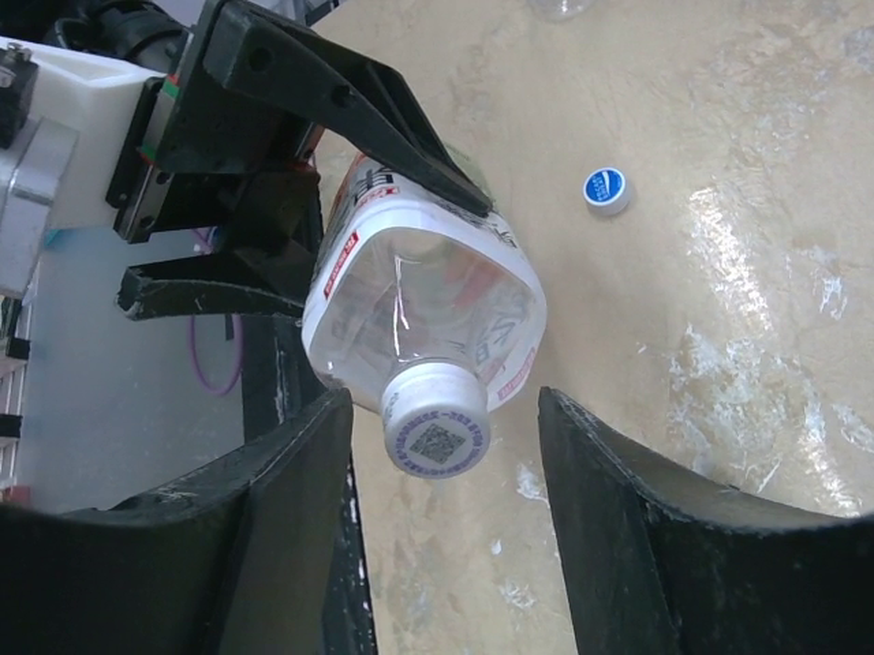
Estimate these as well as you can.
The white cap at (434, 403) width? Approximately 28 mm
Along the viewing direction, how far away is the bottle at (426, 307)? Approximately 168 mm
